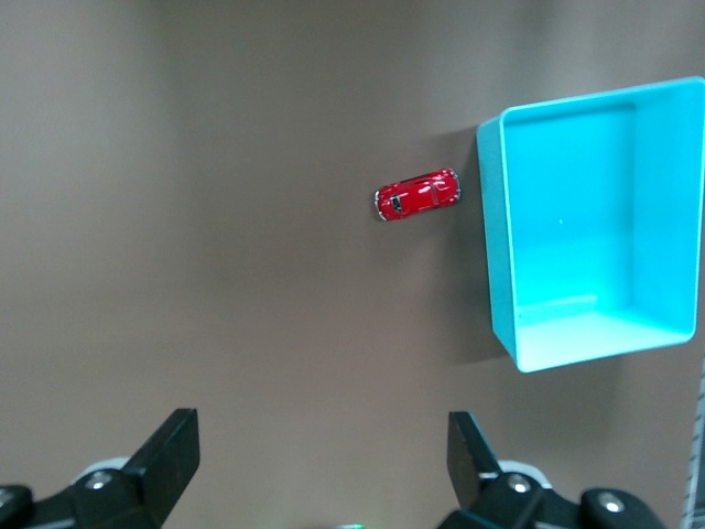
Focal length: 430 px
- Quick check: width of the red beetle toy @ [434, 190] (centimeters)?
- 4.4 cm
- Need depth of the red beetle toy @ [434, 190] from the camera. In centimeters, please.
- 54.5 cm
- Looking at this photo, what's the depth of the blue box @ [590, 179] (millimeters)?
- 588 mm
